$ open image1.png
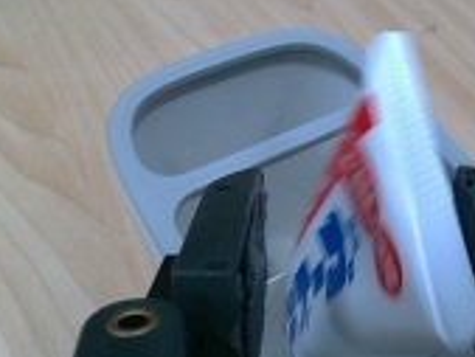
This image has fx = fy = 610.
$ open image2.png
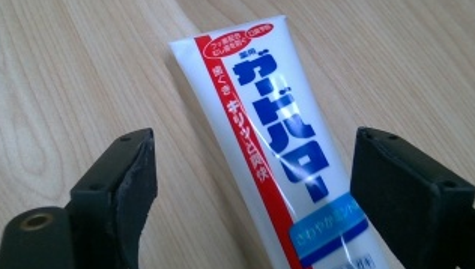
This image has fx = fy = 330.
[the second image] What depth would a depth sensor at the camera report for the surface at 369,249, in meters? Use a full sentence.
The distance from the camera to the surface at 369,249 comes out to 0.112 m.
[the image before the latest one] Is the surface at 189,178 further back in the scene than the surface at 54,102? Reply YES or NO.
NO
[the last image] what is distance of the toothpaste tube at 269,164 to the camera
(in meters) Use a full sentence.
The toothpaste tube at 269,164 appears at a camera distance of 0.124 m.
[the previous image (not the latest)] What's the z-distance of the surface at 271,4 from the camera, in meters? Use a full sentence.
The surface at 271,4 lies at roughly 0.360 m from the camera.
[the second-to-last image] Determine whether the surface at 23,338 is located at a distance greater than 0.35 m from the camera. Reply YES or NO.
NO
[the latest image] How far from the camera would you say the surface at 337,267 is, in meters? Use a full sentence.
The surface at 337,267 lies at roughly 0.109 m from the camera.
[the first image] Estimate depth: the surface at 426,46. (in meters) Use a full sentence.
From the look of it, the surface at 426,46 is 0.338 m from the camera.
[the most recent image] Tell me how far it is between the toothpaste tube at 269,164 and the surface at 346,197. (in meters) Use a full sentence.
The distance separating the toothpaste tube at 269,164 and the surface at 346,197 is roughly 0.030 m.
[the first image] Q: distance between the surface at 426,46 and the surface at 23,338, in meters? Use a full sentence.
The surface at 426,46 and the surface at 23,338 are 0.251 m apart.
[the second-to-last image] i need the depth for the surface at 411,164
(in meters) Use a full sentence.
The distance between the lens and the surface at 411,164 is 0.077 m.
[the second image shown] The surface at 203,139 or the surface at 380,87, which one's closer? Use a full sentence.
Between the surface at 380,87 and the surface at 203,139, the one that comes first in depth is the surface at 203,139.
